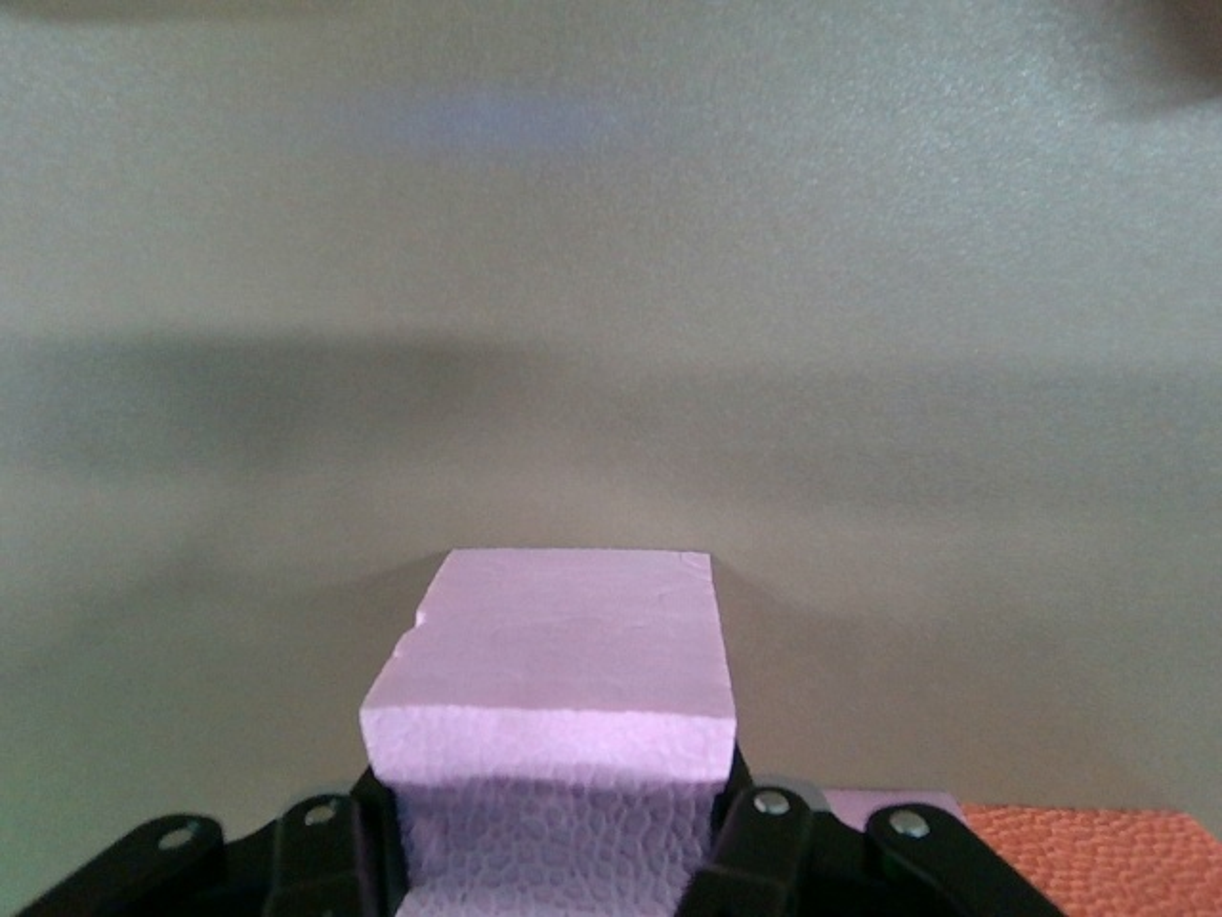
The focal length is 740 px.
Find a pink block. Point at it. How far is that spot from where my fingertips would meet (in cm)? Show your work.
Where the fingertips would meet: at (566, 730), depth ≈ 16.4 cm
Pink block: at (548, 715), depth ≈ 11.1 cm
Ahead = object depth - fingertip depth = 11.1 - 16.4 = -5.3 cm
Right of the fingertips ≈ 0.1 cm
Down from the fingertips ≈ -2.1 cm
Straight-line distance = sqrt(ahead^2 + right^2 + down^2) = sqrt((-5.3)^2 + 0.1^2 + (-2.1)^2) = 5.7 cm
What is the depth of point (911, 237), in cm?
15.1
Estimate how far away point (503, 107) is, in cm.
14.8
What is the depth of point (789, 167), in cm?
14.8
